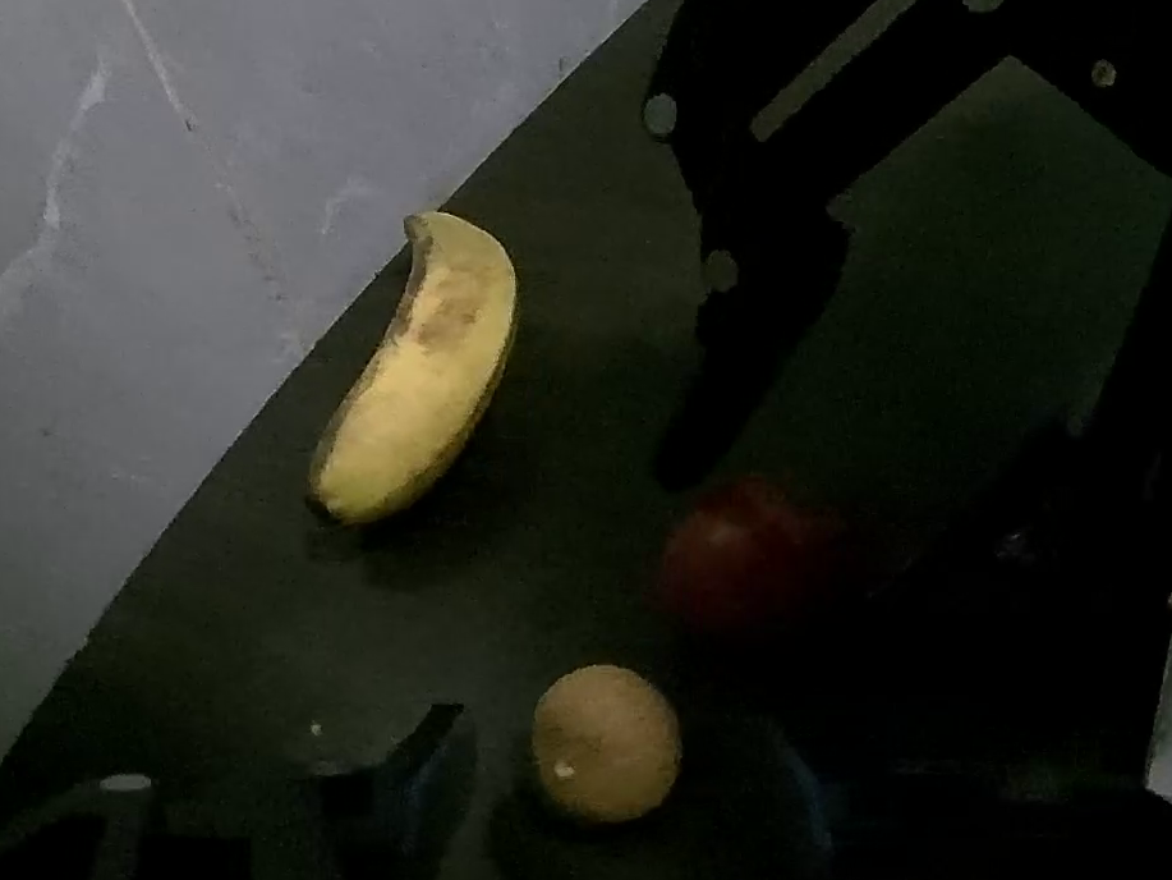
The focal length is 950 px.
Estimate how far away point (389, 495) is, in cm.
19.8
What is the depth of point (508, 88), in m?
0.315
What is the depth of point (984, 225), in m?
0.239
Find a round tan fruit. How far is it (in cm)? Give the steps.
Pixel: (603, 741)
Edges: (605, 664), (605, 824)
Size in pixels = 824 - 664 = 160 px
Physical size ≈ 2.6 cm
Distance from the camera = focal length · physical size / size in pixels = 950 · 2.6 / 160 = 15.4 cm
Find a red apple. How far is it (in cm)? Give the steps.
Pixel: (749, 564)
Edges: (685, 628), (814, 509)
Size in pixels = √((814 - 685)² + (628 - 509)²) = 176 px
Physical size ≈ 3.0 cm
Distance from the camera = focal length · physical size / size in pixels = 950 · 3.0 / 176 = 16.2 cm
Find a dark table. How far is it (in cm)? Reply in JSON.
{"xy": [984, 224], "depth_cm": 23.9}
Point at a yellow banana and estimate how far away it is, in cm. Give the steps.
Pixel: (421, 370)
Edges: (371, 359), (489, 405)
Size in pixels = √((489 - 371)² + (405 - 359)²) = 127 px
Physical size ≈ 2.9 cm
Distance from the camera = focal length · physical size / size in pixels = 950 · 2.9 / 127 = 21.7 cm
